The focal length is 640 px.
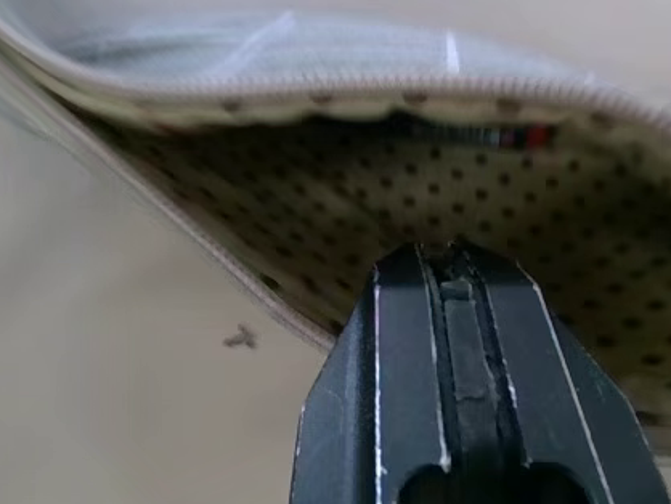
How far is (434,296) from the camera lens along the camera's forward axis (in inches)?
2.96

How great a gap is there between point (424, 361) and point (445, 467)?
0.012 meters

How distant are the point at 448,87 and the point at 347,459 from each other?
0.143 feet

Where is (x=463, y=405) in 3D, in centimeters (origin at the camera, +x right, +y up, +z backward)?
(1.3, -1.5, -6.4)

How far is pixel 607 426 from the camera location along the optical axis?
0.060 metres

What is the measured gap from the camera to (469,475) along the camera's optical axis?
0.198 feet

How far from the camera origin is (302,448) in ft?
0.209

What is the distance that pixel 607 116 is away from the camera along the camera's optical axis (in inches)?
2.97

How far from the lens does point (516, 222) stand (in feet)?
0.392

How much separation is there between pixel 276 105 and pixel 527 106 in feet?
0.103

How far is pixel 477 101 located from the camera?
0.247ft

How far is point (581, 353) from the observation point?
0.066m

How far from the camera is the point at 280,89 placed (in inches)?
3.11

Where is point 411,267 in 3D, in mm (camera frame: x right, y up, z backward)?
(10, -2, -80)

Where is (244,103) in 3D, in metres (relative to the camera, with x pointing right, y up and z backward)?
(-0.012, 0.019, -0.081)
